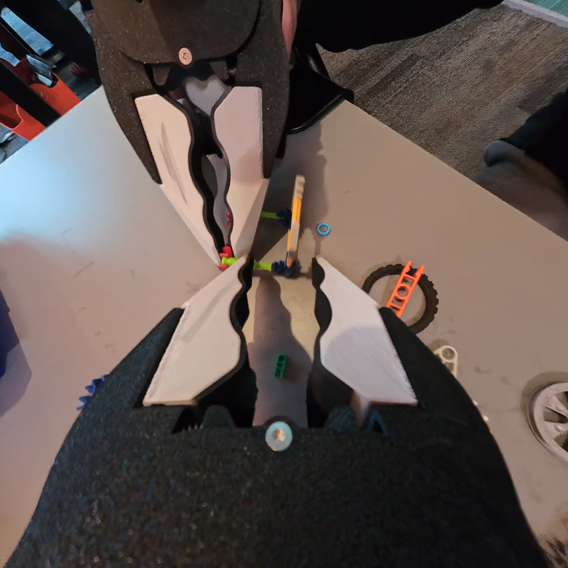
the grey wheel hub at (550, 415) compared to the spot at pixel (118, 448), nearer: the spot at pixel (118, 448)
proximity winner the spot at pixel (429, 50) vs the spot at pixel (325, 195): the spot at pixel (325, 195)
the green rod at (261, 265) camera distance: 0.162 meters
